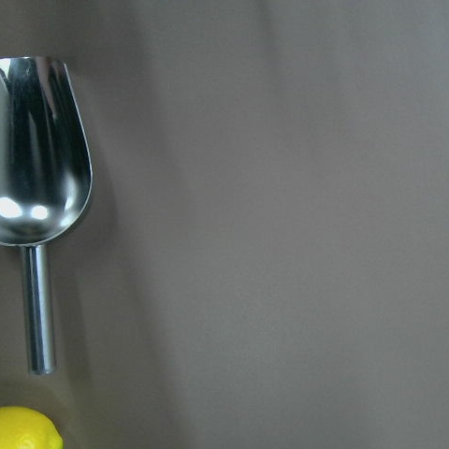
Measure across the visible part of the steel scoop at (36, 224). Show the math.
Actual size: about 23.8 cm
Edge pixels: (36, 57), (36, 373)
Apparent size = 373 - 57 = 316 px
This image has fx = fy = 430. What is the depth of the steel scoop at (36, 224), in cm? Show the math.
Distance from the camera = focal length * actual size / apparent size = 430 * 23.8 / 316 = 32.4 cm
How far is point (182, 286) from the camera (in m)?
0.374
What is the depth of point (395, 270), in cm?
39.2
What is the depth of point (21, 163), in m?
0.325
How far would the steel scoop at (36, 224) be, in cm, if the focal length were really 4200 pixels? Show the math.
Distance from the camera = focal length * actual size / apparent size = 4200 * 23.8 / 316 = 316.3 cm
